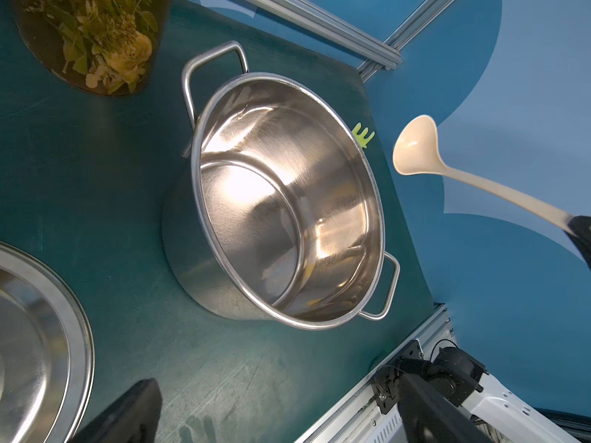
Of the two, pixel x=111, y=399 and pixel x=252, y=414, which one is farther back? pixel x=252, y=414
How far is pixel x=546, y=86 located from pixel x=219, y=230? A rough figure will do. 28 inches
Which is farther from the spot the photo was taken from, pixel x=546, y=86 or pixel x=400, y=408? pixel x=546, y=86
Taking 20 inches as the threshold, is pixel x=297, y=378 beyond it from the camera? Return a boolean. false
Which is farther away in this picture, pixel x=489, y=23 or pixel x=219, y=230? pixel x=489, y=23
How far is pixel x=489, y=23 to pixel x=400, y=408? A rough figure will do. 32 inches
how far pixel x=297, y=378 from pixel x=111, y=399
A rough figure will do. 10 inches
